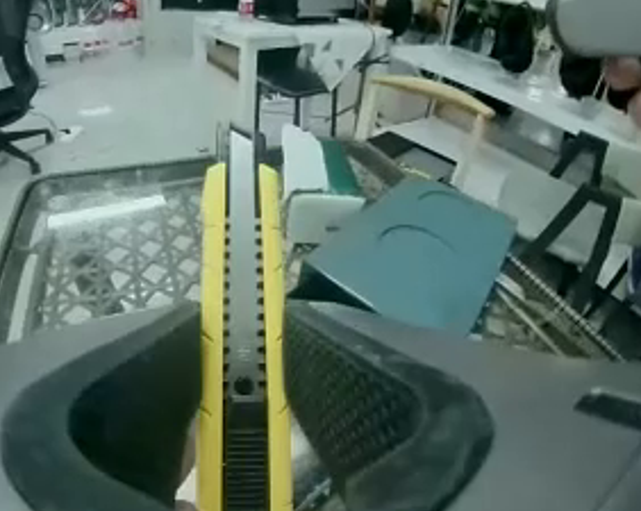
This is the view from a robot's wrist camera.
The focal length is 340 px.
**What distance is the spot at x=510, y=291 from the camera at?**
Approx. 43.8 centimeters

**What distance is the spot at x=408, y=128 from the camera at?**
Approx. 199.2 centimeters

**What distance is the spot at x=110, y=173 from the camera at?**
Approx. 45.4 centimeters

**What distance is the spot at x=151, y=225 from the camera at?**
Approx. 41.4 centimeters

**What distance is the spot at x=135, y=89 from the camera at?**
Approx. 223.9 centimeters

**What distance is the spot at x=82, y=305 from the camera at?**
Approx. 31.4 centimeters

